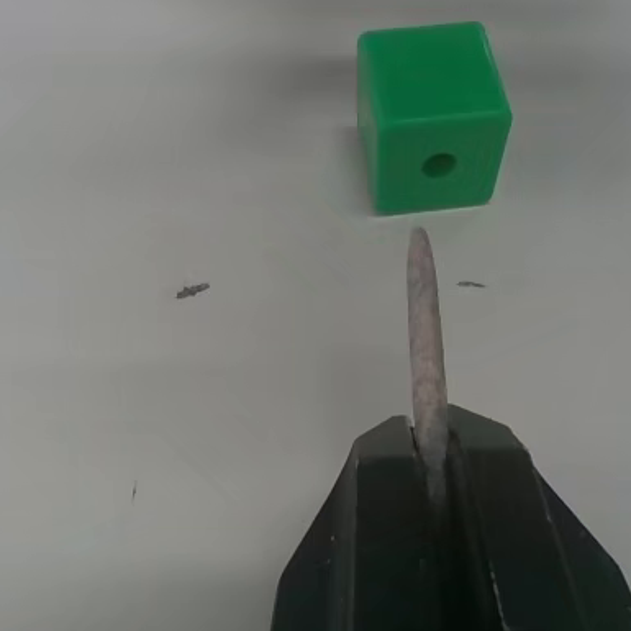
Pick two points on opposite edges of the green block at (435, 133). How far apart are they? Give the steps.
Physical size ~ 4.0 cm
Edge pixels: (425, 27), (443, 209)
Size in pixels = sqrt((443 - 425)**2 + (209 - 27)**2) = 183 px
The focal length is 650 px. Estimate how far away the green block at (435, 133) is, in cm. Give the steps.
Depth = focal length * physical size / size in pixels = 650 * 4.0 / 183 = 14.2 cm
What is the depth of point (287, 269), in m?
0.148
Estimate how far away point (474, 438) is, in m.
0.078
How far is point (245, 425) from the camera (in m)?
0.129
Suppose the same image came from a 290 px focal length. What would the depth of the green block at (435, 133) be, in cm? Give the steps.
Depth = focal length * physical size / size in pixels = 290 * 4.0 / 183 = 6.3 cm
